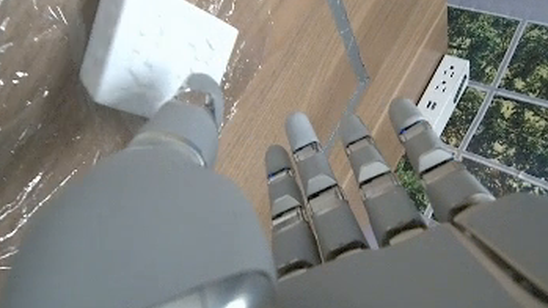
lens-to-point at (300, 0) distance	300 mm
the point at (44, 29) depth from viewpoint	179 mm
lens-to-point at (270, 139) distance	339 mm
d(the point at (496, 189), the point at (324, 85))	394 mm
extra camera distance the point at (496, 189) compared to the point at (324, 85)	187 mm
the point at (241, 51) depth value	272 mm
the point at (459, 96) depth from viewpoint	634 mm
